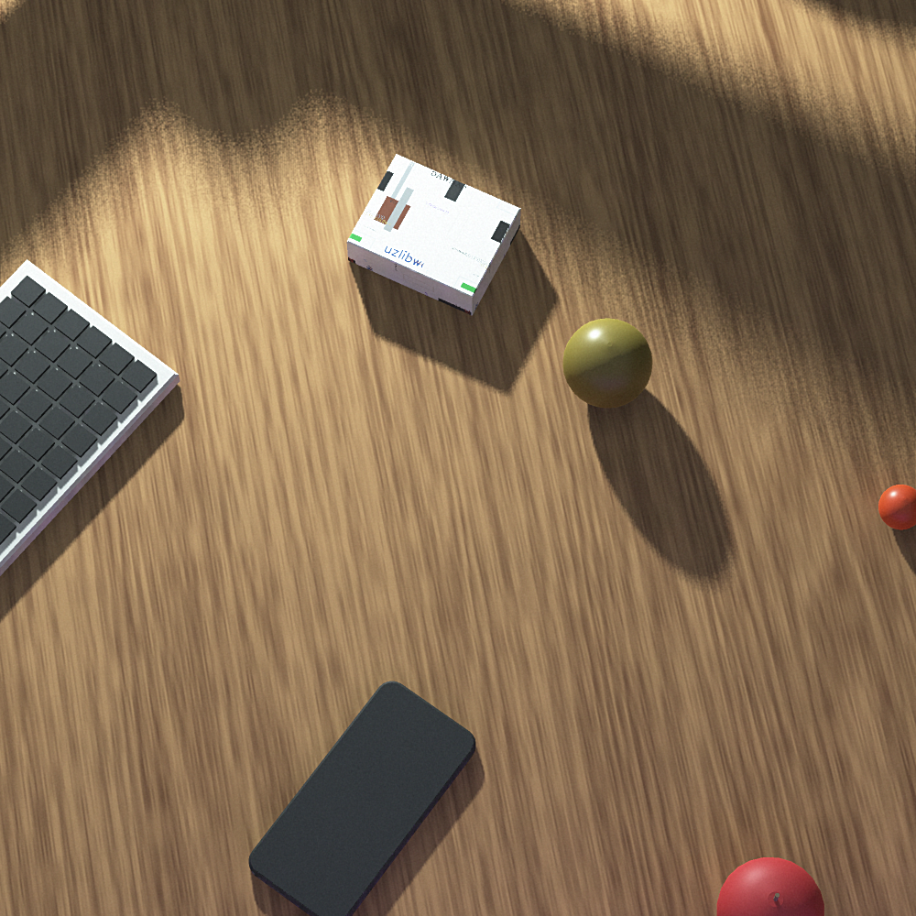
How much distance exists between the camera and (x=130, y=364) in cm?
184.0

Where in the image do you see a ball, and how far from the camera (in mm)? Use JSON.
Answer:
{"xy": [607, 363], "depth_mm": 1796}

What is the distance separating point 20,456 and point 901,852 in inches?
23.47

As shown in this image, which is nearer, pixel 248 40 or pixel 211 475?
pixel 211 475

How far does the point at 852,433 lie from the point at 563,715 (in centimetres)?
26.4

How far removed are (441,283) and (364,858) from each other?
1.229 feet

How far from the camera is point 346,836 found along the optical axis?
5.669ft

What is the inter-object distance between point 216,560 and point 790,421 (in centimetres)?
37.5

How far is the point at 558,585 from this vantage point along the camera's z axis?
179.8 cm

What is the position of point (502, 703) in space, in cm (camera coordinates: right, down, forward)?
(2.7, 15.0, 176.9)

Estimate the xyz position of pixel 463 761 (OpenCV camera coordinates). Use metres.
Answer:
(0.004, 0.184, 1.747)

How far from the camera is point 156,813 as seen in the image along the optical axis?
174.2 centimetres

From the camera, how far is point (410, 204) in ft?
6.128

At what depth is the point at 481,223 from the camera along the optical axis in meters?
1.863

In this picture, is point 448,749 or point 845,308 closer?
point 448,749

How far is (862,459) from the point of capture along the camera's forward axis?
1831 millimetres

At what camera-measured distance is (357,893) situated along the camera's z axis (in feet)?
5.626

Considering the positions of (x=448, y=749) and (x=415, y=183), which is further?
(x=415, y=183)
